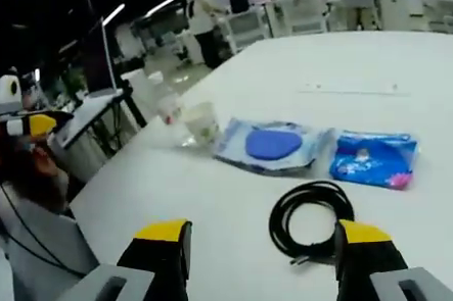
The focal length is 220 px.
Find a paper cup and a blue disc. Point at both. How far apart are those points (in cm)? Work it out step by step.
Paper cup: at (198, 118), depth ~ 41.0 cm
Blue disc: at (264, 144), depth ~ 39.9 cm
Offset across the image ~ 13.4 cm
Depth offset = 41.0 - 39.9 = 1.1 cm
Distance = sqrt(offset across the image**2 + depth offset**2) = sqrt(13.4**2 + 1.1**2) = 13.4 cm
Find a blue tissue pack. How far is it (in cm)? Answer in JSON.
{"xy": [375, 159], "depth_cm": 29.5}
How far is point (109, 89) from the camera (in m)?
0.58
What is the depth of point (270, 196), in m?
0.31
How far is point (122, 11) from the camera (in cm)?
417.8
